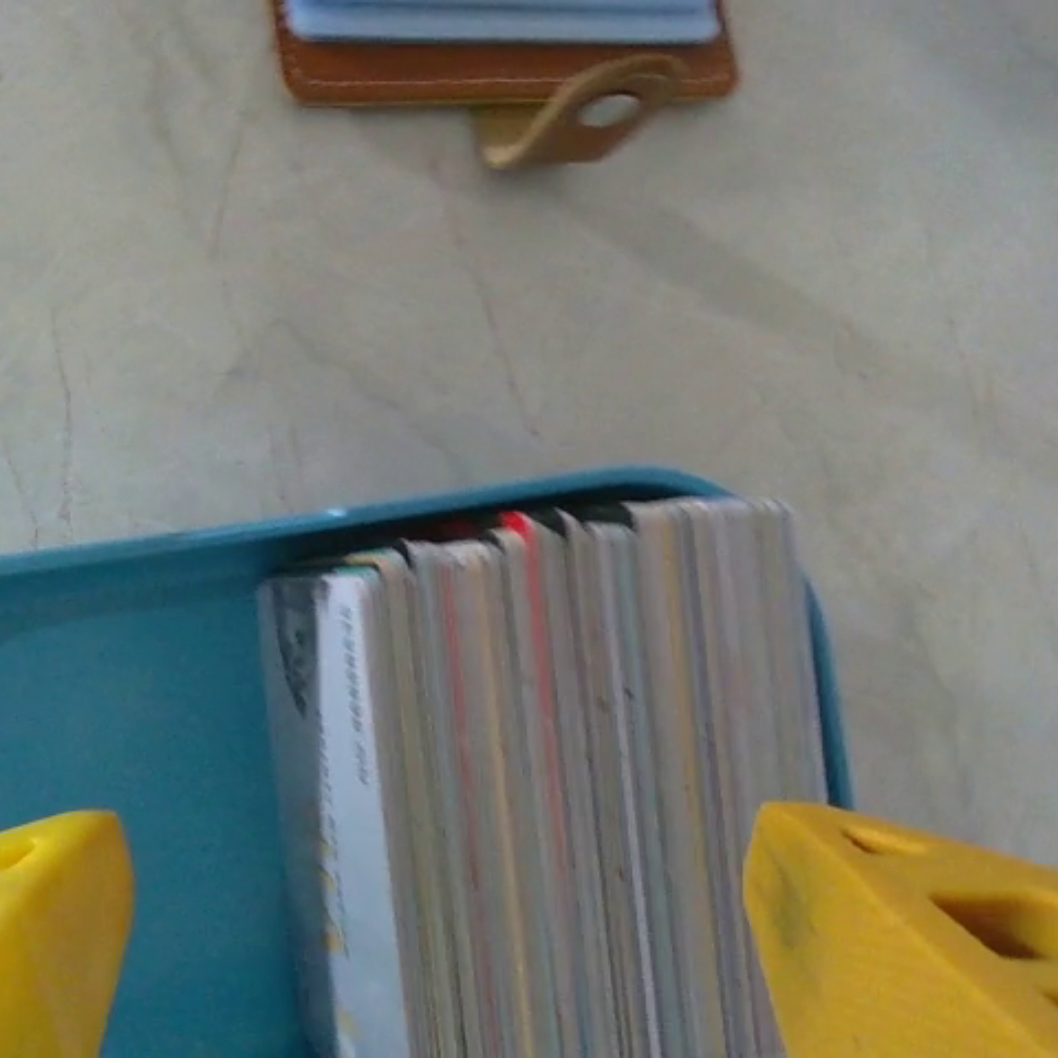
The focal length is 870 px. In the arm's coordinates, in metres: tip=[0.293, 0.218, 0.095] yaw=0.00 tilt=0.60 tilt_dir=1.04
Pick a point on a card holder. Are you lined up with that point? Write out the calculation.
Card holder: pixel (574, 109)
Where the gripper would land if lowered straight down: (380, 805)
Gap right in the image ≈ 0.040 m
Gap up in the image ≈ 0.111 m
Image right, in the arm's axes = (cos(yaw), sin(yaw)) = (cos(0.00), sin(0.00)) = (1.000, 0.000)
Image up, in the arm's axes = (-sin(yaw), cos(yaw)) = (0.000, 1.000)
Move = gap right · image right + gap up · image up = 0.040 · (1.000, 0.000) + 0.111 · (0.000, 1.000) = (0.040, 0.111) m
Goal = tip + move = (0.293, 0.218) + (0.040, 0.111) = (0.333, 0.329) m
Length of the move = √(0.040² + 0.111²) = 0.118 m
Lined up (within 0.02 m)? 0.118 ≥ 0.02, so no
